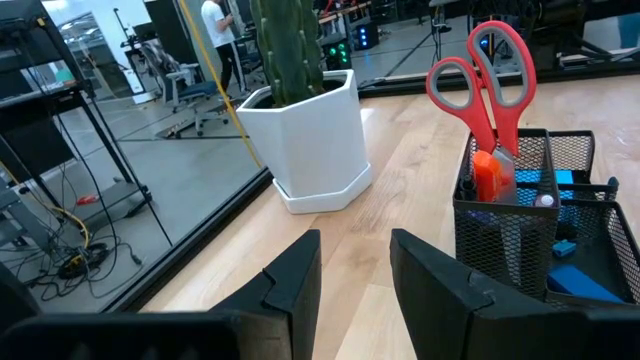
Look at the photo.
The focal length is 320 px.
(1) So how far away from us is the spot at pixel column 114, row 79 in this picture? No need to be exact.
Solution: 457 cm
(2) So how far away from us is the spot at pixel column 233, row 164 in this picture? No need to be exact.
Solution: 285 cm
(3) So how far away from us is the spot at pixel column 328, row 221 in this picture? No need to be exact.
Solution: 38 cm
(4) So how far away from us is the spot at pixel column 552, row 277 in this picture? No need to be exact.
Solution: 23 cm
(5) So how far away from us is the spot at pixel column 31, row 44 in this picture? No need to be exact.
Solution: 184 cm
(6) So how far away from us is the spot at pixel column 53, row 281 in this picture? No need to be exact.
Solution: 193 cm
